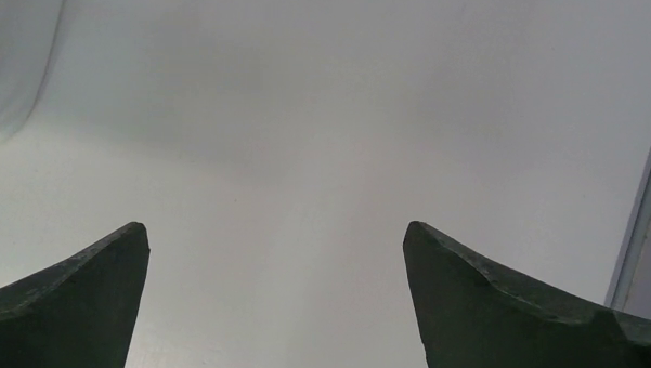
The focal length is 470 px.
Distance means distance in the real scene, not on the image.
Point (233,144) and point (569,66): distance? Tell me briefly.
Going straight from point (233,144) to point (569,66) covers 26.6 centimeters.
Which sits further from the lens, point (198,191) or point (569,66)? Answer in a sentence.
Of point (569,66) and point (198,191), the more remote from the camera is point (569,66).
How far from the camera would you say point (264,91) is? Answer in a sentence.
The estimated depth of point (264,91) from the camera is 32.9 centimeters.
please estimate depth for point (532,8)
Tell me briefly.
The z-distance from the camera to point (532,8) is 37.0 centimeters.
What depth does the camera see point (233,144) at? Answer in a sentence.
The estimated depth of point (233,144) from the camera is 32.5 centimeters.
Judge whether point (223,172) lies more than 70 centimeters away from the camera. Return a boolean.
False
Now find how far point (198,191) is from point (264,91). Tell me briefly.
distance from point (264,91) to point (198,191) is roughly 8.5 centimeters
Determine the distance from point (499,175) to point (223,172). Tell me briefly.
The distance from point (499,175) to point (223,172) is 20.7 centimeters.
